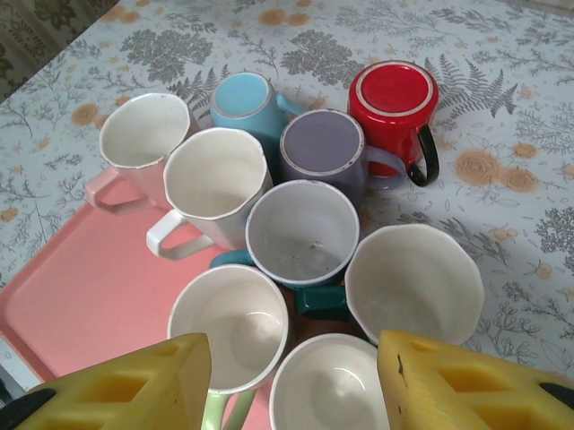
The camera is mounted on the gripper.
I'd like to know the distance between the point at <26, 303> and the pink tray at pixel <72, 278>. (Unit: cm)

Approximately 5.2 centimeters.

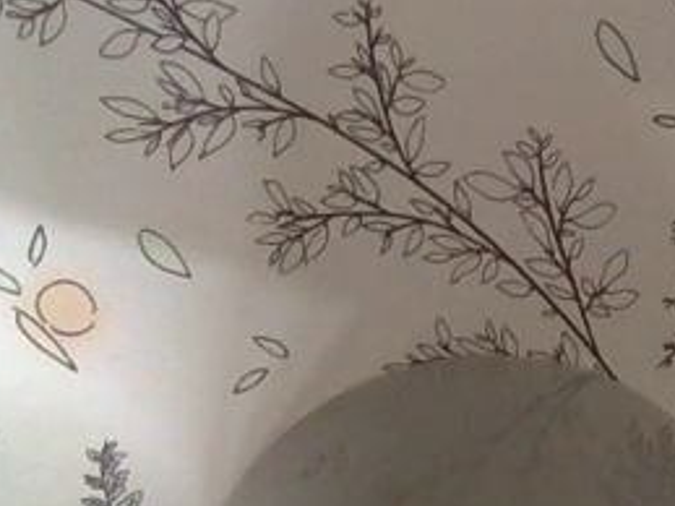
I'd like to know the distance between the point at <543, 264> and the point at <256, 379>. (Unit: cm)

Approximately 4.1 centimeters.

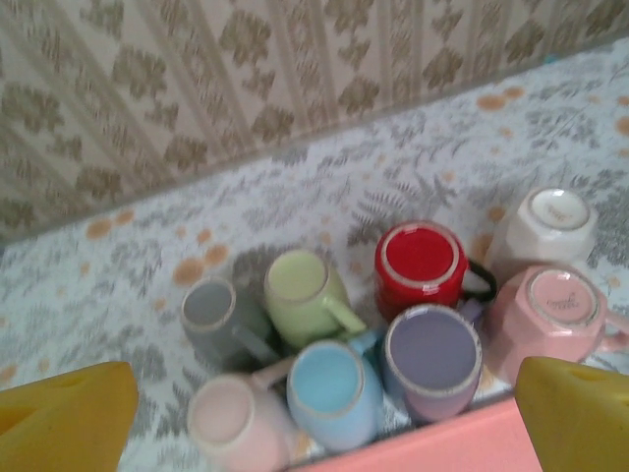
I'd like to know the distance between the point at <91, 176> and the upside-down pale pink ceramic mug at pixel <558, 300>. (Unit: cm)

Approximately 61.2 centimeters.

